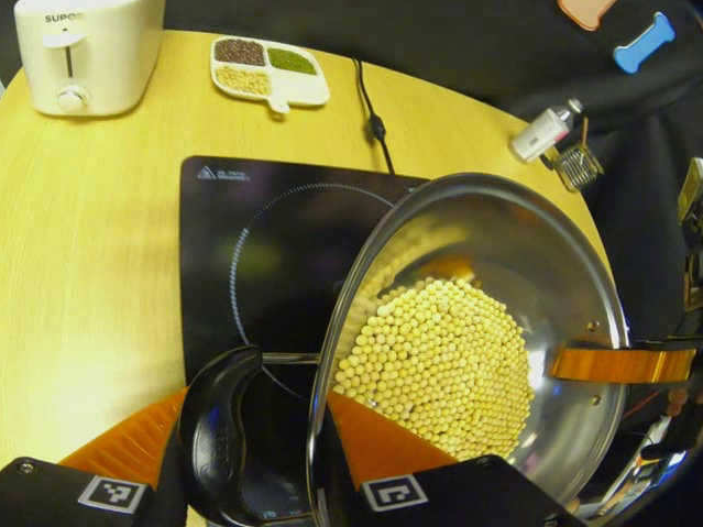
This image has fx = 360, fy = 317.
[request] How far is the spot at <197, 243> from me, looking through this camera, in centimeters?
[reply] 22.3 cm
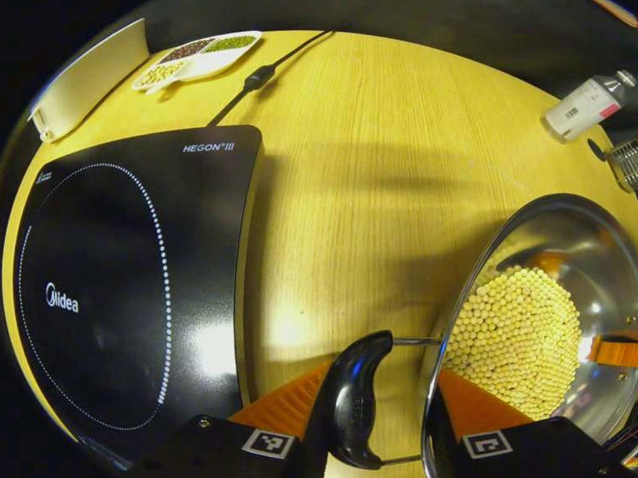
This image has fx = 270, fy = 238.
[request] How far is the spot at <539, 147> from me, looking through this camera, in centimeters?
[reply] 22.9 cm
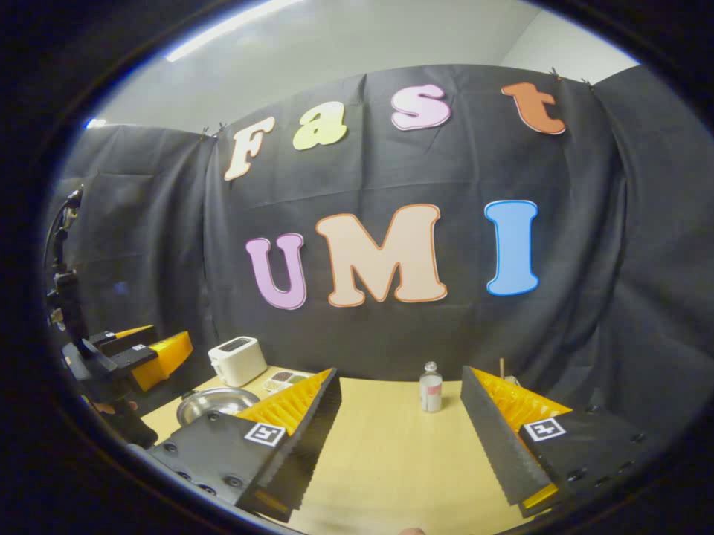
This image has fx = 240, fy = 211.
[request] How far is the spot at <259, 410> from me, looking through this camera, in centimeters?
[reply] 9.0 cm
